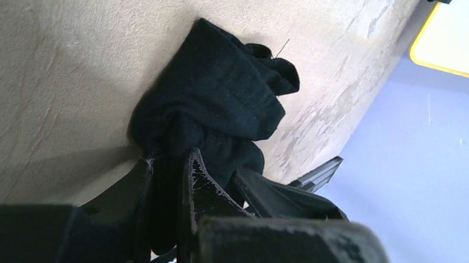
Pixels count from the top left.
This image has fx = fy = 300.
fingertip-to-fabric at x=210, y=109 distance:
2.9 cm
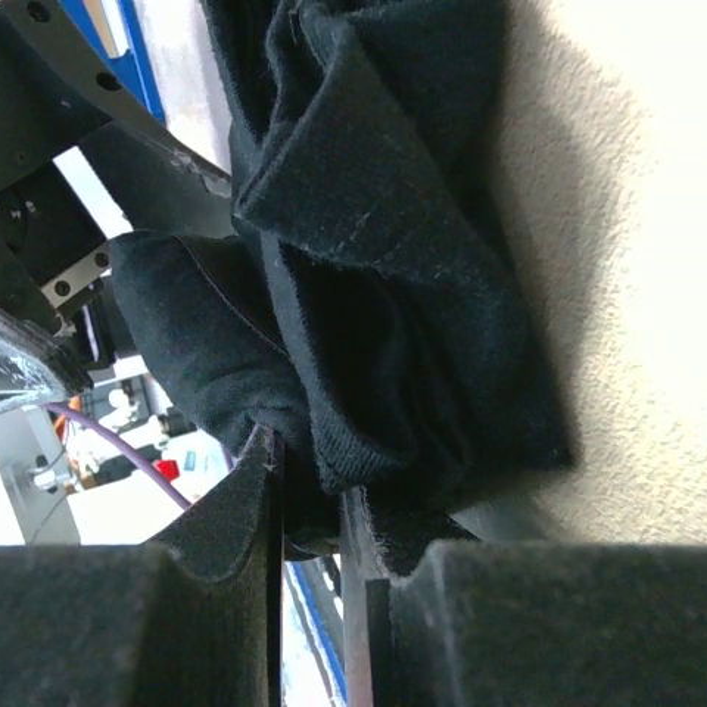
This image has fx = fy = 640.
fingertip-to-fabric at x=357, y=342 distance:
5.1 cm
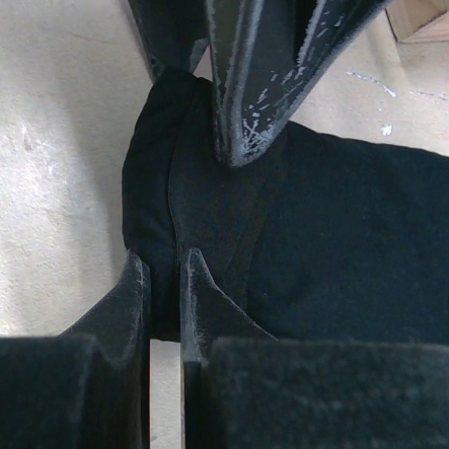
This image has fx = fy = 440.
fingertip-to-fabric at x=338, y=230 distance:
7.9 cm
